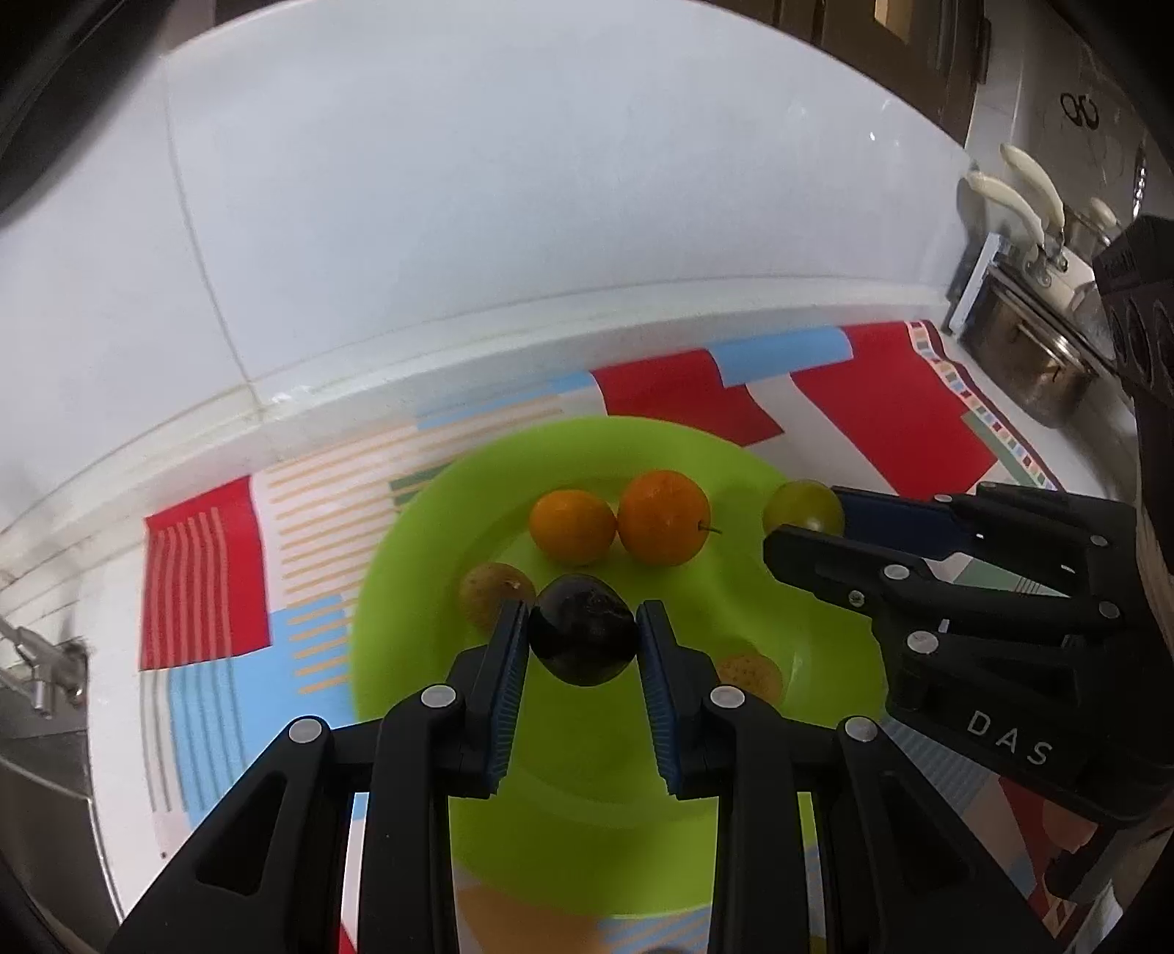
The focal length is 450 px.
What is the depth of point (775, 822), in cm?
4.5
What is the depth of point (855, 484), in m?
0.239
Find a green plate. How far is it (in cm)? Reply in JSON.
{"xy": [580, 829], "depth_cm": 12.0}
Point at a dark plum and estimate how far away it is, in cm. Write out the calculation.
Position in the image: (585, 634)
Edges: (542, 591), (621, 670)
Size in the image = √((621 − 542)² + (670 − 591)²) = 112 px
Actual size ≈ 2.8 cm
Depth = focal length × actual size ÷ size in the image = 450 × 2.8 ÷ 112 = 11.2 cm
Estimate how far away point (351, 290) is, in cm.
17.8
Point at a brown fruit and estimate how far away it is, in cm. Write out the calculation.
Position in the image: (486, 584)
Edges: (462, 614), (521, 571)
Size in the image = √((521 − 462)² + (614 − 571)²) = 73 px
Actual size ≈ 2.7 cm
Depth = focal length × actual size ÷ size in the image = 450 × 2.7 ÷ 73 = 16.6 cm
